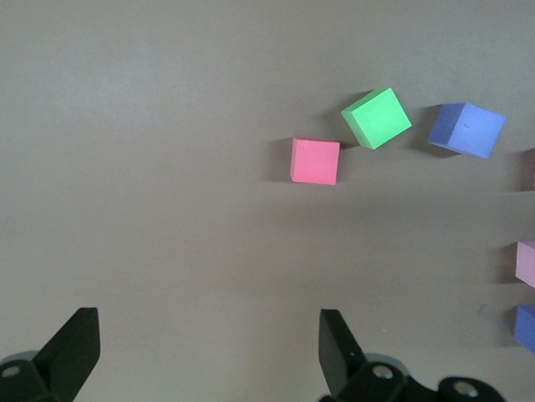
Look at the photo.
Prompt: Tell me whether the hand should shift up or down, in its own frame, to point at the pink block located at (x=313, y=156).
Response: up

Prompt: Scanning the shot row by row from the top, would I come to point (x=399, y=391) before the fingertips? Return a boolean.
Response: false

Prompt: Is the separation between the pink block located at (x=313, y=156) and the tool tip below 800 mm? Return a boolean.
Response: true

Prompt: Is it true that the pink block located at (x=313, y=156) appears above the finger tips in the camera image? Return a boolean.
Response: true

